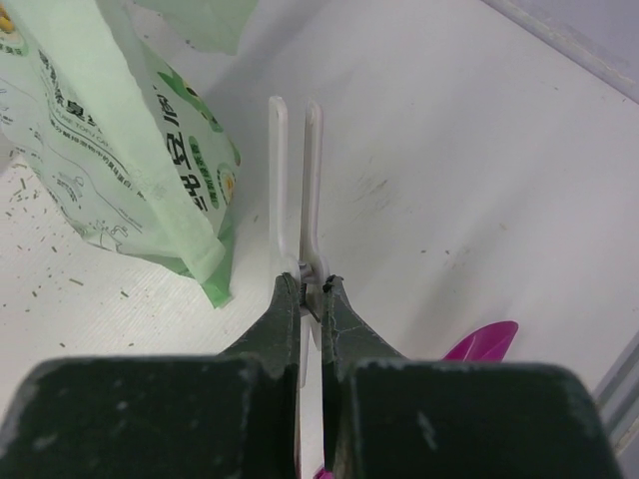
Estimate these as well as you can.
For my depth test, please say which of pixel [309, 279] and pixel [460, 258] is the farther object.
pixel [460, 258]

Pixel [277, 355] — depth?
77 mm

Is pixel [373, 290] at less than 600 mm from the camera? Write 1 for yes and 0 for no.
1

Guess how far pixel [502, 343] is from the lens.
313 mm

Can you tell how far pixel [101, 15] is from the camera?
177 mm

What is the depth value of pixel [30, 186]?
421 mm

